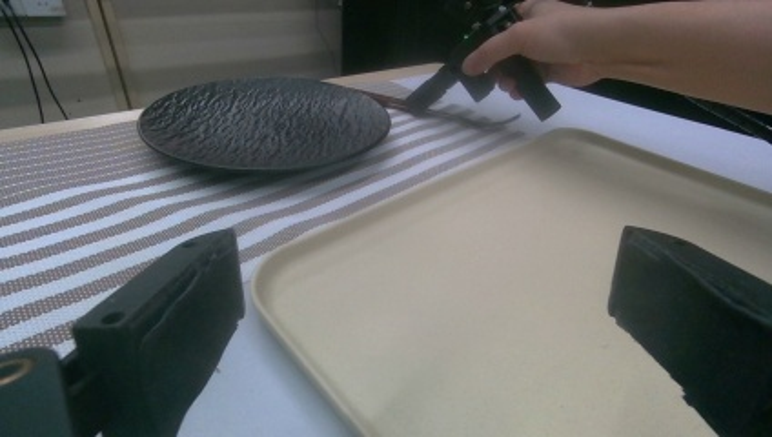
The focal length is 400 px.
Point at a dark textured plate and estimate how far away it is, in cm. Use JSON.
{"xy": [268, 122], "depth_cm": 36.9}
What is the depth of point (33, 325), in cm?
17.7
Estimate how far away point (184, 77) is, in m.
1.405
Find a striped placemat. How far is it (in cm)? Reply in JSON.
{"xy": [102, 204], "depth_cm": 25.5}
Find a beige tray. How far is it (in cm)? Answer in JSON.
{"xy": [432, 304], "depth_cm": 20.7}
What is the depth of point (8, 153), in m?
0.296
